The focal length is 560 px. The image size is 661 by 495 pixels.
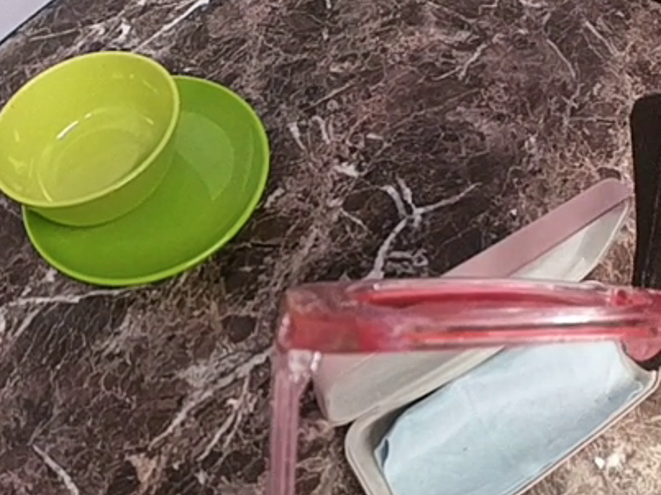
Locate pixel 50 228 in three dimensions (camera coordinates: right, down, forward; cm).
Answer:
(-15.9, -1.3, 29.4)

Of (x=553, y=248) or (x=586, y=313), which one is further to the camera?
(x=553, y=248)

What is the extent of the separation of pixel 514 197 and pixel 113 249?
0.760 feet

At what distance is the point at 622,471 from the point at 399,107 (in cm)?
25.2

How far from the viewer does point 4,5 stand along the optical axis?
1.362 feet

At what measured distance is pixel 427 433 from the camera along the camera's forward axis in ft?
0.81

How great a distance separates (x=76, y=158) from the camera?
0.32 m

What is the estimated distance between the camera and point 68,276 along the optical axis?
29.6cm

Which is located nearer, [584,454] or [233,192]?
[584,454]

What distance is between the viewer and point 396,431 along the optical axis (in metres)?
0.24

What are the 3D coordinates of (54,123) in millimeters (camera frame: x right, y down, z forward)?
(-167, -79, 312)

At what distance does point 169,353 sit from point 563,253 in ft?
0.63

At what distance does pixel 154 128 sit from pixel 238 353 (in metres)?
0.14

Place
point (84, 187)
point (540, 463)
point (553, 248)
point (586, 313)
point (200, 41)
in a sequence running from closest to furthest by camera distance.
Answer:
point (586, 313) → point (553, 248) → point (540, 463) → point (84, 187) → point (200, 41)

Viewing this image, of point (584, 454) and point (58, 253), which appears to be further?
point (58, 253)

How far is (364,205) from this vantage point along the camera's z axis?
31.8 cm

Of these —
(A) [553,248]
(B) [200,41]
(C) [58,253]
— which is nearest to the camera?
(A) [553,248]

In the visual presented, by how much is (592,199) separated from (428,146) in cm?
13.5

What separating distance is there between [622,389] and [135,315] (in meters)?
0.26

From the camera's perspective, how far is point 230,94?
0.34m

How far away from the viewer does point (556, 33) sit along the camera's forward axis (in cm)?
40.0

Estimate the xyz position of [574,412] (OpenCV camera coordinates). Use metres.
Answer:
(0.122, 0.079, 0.253)

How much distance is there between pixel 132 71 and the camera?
1.017 feet
